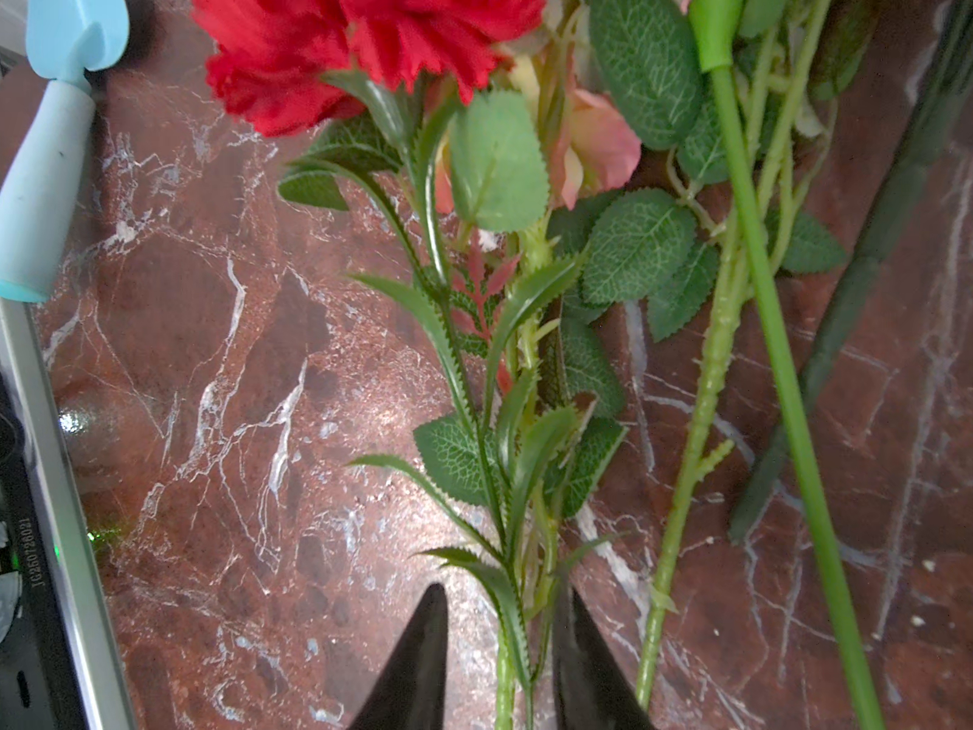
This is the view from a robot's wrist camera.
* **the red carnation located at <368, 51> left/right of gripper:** left
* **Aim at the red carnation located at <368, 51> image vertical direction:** up
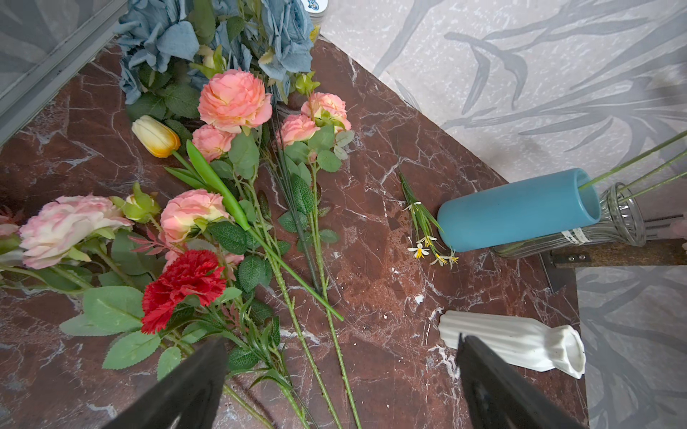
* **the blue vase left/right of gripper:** right
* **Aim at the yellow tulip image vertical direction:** up
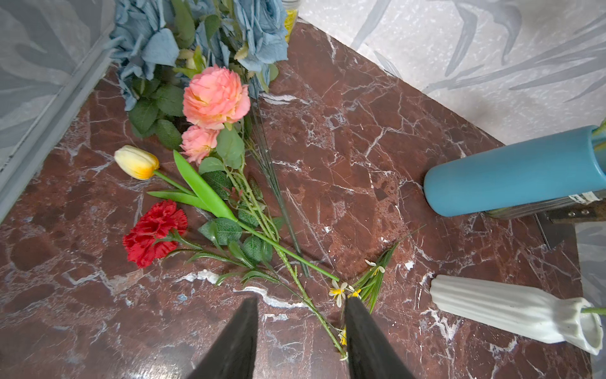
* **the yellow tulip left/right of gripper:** left
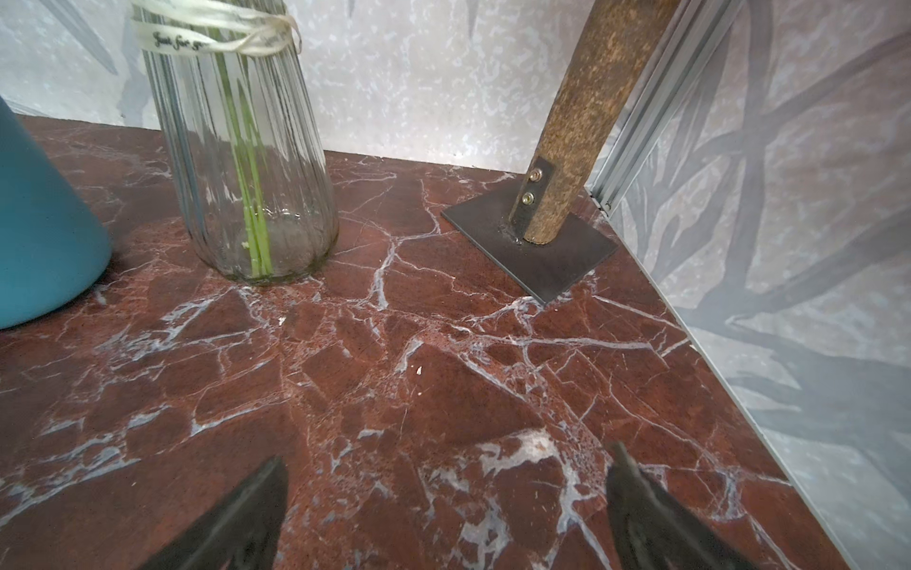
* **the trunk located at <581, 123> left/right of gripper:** right
